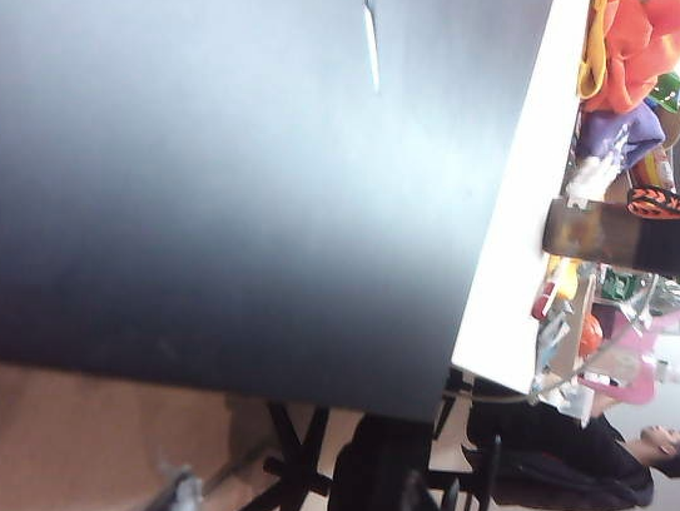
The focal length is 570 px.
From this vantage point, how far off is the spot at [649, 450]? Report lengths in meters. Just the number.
2.85
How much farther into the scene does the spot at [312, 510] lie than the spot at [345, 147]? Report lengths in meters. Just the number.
1.70
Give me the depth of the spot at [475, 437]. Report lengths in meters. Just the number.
2.96
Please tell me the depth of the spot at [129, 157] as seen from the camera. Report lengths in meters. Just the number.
0.08
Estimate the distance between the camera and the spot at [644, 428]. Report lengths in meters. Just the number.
2.92
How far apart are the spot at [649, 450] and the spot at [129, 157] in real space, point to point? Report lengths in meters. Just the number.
3.35
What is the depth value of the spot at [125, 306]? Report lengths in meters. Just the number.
0.08
